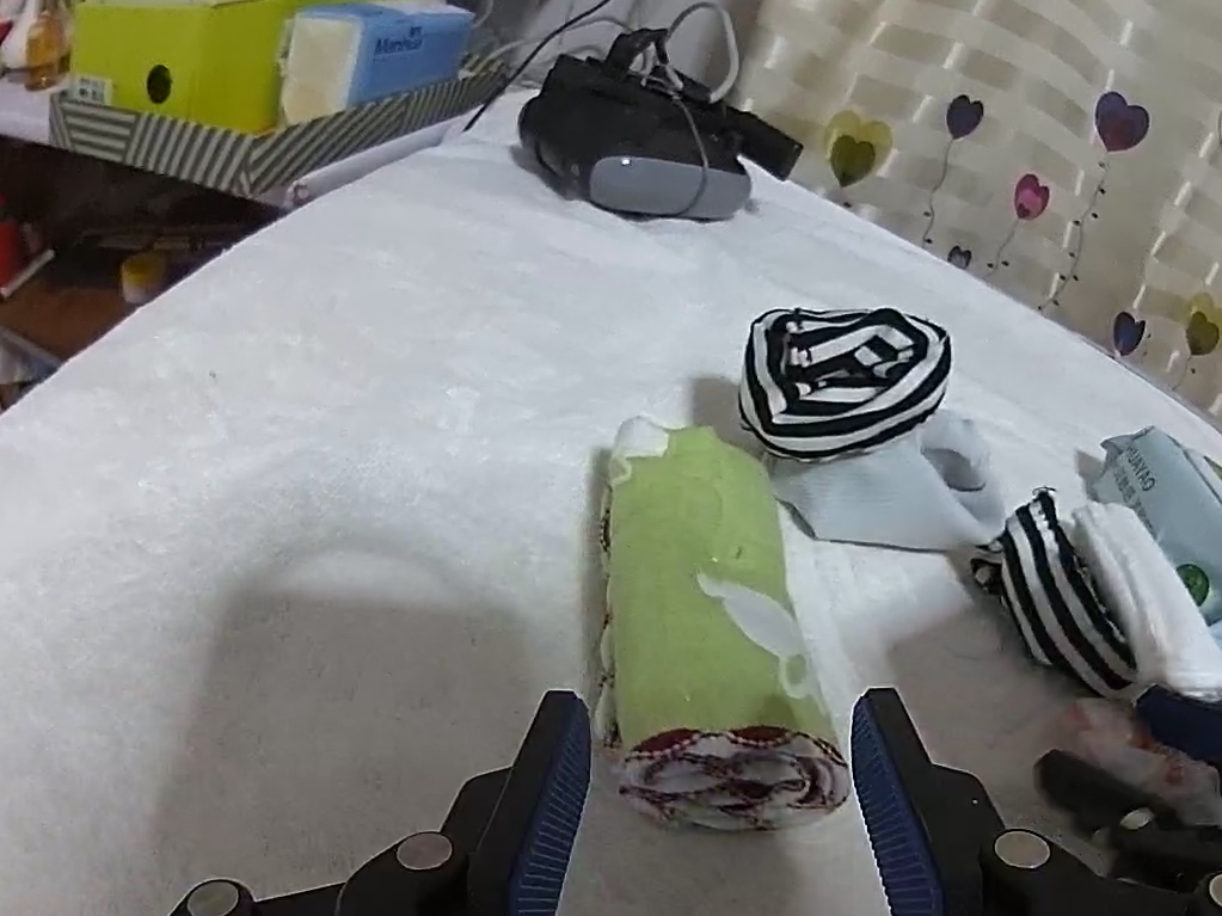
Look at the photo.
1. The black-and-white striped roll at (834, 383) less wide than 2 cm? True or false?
false
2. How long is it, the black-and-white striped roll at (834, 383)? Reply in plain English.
The maximum extent of the black-and-white striped roll at (834, 383) is roughly 6.6 cm.
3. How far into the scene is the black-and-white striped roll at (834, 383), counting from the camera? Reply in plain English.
The range from the camera to the black-and-white striped roll at (834, 383) is 21.7 cm.
